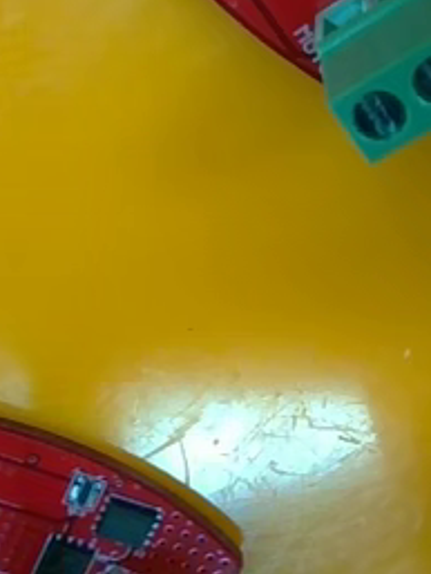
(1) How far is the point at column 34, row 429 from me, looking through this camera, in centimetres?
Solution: 9.7
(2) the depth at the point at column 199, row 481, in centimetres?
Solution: 10.1
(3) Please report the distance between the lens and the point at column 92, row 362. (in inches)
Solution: 3.7
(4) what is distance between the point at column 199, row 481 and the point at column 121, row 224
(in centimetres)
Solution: 3.3
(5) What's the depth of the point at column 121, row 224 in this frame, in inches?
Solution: 3.4
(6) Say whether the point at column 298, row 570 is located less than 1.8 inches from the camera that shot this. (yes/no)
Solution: No
